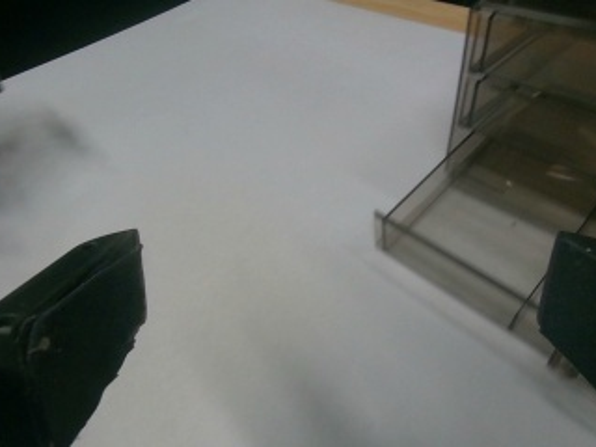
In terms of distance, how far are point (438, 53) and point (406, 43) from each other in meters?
0.036

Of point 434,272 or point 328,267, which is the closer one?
point 434,272

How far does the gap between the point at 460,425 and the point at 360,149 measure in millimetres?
185

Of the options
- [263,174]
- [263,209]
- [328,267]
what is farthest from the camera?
[263,174]

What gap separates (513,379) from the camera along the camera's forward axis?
17.2cm

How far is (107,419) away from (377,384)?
0.125 m

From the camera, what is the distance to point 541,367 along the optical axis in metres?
0.173

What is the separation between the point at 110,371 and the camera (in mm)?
74

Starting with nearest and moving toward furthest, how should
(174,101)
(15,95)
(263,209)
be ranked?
(263,209)
(174,101)
(15,95)

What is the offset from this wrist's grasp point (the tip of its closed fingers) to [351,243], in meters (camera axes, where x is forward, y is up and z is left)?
(0.122, -0.005, -0.021)

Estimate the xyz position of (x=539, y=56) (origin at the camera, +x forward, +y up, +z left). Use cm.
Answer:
(17.8, 7.4, -10.7)

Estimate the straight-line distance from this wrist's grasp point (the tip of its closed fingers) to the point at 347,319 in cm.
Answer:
10.0

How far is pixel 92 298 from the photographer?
2.69 inches

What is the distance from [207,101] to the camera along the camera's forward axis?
36.5cm

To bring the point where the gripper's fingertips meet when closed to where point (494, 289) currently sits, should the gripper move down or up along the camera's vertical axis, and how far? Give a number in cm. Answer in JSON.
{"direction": "down", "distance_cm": 2.2}

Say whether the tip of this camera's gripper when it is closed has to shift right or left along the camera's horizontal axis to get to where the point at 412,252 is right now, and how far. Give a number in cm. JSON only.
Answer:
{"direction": "right", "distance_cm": 5.0}

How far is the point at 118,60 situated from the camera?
1.501 ft

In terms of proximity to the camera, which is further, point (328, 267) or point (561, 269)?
point (328, 267)

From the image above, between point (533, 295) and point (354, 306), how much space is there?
86 mm

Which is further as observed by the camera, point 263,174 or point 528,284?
point 263,174

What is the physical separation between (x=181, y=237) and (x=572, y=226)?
22.5 centimetres

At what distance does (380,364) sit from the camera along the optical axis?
18.5 centimetres

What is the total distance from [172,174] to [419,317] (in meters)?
0.203

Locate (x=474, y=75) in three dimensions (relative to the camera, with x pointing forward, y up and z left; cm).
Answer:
(20.5, 7.6, -9.0)

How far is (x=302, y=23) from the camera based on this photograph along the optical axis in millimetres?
452

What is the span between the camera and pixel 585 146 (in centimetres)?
18.2

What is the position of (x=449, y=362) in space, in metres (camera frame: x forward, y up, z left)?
(0.181, -0.062, -0.068)
